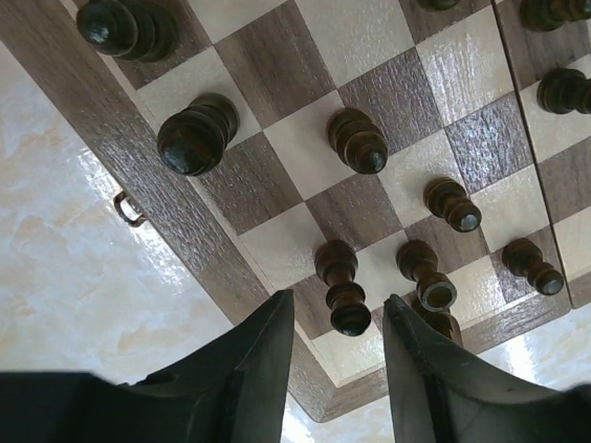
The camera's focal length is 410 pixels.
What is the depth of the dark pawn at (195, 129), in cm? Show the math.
Actual size: about 1.4 cm
Edges: (182, 111), (218, 161)
Size in the image = sqrt((218 - 182)^2 + (161 - 111)^2) = 62 px
Distance from the camera = focal length * actual size / size in the image = 410 * 1.4 / 62 = 9.3 cm
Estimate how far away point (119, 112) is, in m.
0.14
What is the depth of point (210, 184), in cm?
15.2
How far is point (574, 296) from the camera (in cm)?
19.8
